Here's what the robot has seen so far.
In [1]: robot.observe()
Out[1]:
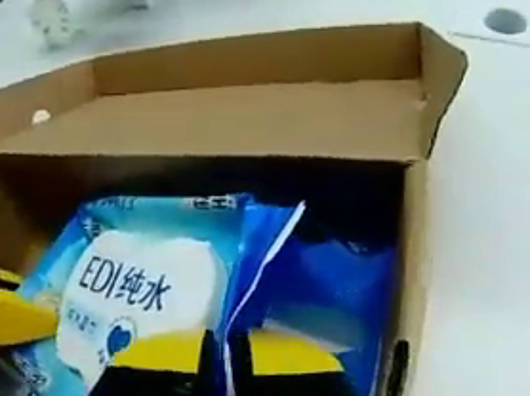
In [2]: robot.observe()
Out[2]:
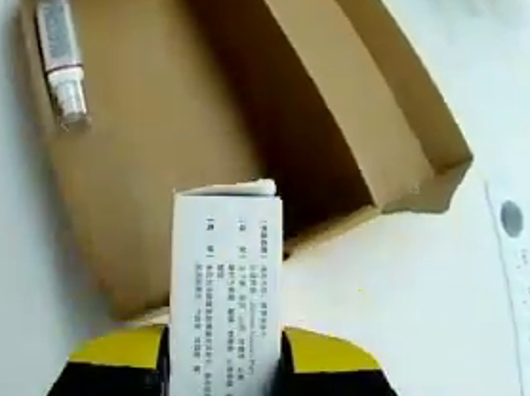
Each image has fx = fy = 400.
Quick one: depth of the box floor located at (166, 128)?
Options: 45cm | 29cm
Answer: 29cm
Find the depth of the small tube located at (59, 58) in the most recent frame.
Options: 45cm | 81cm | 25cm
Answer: 25cm
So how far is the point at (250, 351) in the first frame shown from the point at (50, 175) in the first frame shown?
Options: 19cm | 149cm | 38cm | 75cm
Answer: 19cm
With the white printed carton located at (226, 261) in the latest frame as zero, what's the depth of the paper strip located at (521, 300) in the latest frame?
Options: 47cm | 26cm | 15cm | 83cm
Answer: 26cm
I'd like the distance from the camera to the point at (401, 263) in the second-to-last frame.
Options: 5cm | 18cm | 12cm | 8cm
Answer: 12cm
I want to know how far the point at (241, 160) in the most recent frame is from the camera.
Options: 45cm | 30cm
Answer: 30cm
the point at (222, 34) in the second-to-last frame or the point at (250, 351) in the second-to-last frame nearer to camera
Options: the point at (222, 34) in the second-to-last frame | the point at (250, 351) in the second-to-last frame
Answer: the point at (250, 351) in the second-to-last frame
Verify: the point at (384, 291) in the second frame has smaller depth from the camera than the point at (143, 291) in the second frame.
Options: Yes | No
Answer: No
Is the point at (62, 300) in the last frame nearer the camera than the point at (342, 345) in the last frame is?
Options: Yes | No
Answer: No
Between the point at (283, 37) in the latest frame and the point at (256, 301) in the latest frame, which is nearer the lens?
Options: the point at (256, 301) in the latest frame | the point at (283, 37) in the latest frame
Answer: the point at (256, 301) in the latest frame
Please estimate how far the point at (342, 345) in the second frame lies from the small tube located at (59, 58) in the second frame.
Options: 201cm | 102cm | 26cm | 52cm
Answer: 26cm
